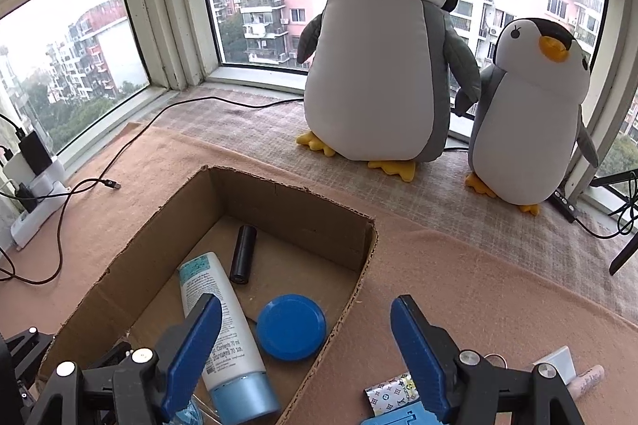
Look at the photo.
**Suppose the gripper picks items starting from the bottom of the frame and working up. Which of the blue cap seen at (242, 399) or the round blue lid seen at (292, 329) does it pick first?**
the blue cap

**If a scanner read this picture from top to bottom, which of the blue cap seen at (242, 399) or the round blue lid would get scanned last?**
the blue cap

